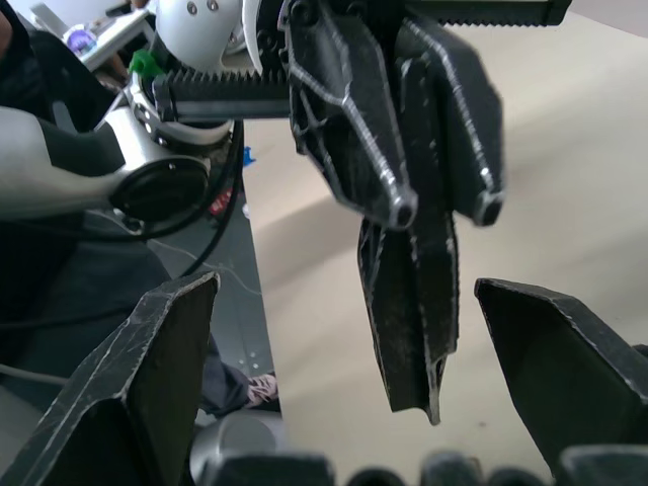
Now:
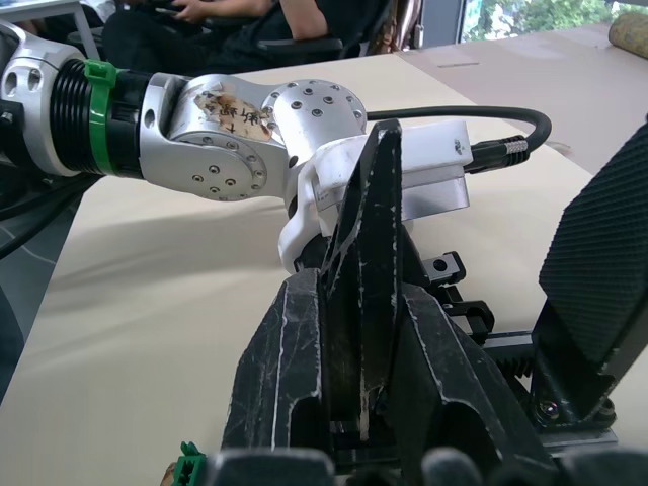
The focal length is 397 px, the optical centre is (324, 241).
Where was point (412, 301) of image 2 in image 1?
on the gripper
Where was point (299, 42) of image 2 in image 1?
out of view
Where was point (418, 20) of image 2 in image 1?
out of view
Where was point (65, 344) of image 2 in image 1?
[311, 372]
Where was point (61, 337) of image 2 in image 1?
[305, 367]
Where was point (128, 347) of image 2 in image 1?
[359, 369]
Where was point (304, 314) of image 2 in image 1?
on the gripper
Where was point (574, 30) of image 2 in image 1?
out of view
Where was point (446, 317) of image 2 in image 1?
on the gripper
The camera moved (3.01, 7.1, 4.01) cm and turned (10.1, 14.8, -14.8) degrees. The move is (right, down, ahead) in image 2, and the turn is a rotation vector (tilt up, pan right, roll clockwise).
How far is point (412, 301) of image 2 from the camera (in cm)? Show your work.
In image 1: it moves with the camera, so can't triangulate
Depth by eye ≈ 7.8 cm
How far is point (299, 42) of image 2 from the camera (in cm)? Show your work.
In image 1: out of view, so can't triangulate
Depth by eye ≈ 100.7 cm
